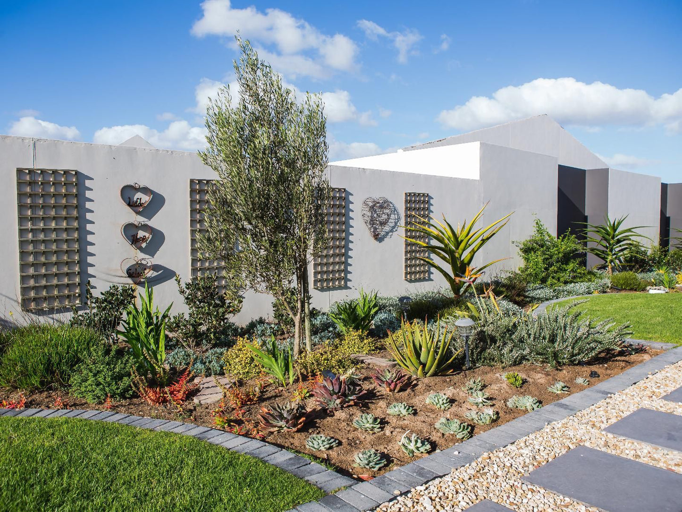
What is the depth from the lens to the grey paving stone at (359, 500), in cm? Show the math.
Edge pixels: (335, 494), (378, 505)
True size across the view ≈ 23.7 cm
Size in the image = √((378 - 335)² + (505 - 494)²) = 44 px
Focal length ≈ 470 px
Depth = focal length · true size / size in the image = 470 · 23.7 / 44 = 253.2 cm
